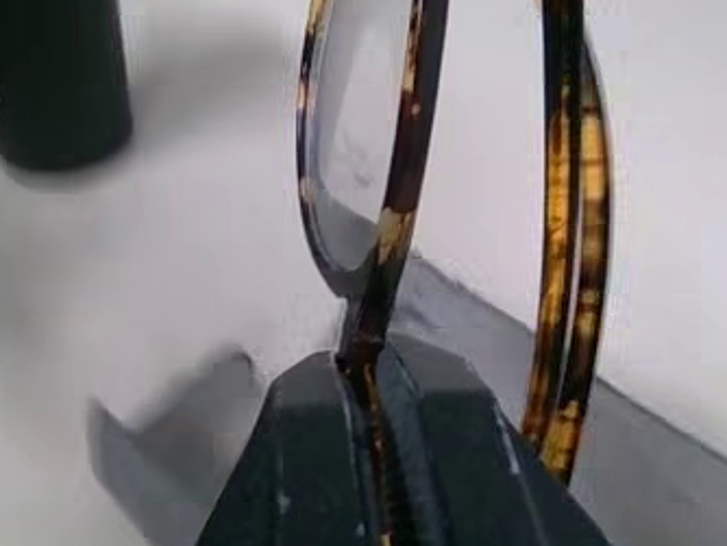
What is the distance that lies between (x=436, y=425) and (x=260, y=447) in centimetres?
1.5

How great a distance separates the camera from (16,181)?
1.202 feet

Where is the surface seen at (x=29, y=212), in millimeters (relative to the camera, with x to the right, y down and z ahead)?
(-139, -26, 351)

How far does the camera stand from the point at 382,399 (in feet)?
0.28

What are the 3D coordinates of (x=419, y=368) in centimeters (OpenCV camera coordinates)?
(0.5, 0.9, 8.3)

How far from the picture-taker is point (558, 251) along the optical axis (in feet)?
0.31

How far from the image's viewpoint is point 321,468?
0.07m

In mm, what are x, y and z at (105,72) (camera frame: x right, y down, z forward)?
(-102, -80, 339)

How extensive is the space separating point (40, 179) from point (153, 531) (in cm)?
18.7

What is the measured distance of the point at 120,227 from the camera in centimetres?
34.4

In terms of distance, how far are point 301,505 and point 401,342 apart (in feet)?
0.09

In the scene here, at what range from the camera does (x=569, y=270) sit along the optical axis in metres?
0.10

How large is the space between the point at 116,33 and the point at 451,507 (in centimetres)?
31.4

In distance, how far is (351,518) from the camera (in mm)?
65

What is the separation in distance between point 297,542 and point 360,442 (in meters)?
0.01

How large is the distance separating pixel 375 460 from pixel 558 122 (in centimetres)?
3.9

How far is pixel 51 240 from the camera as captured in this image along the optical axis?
1.108 ft

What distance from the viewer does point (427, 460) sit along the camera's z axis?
2.74 inches
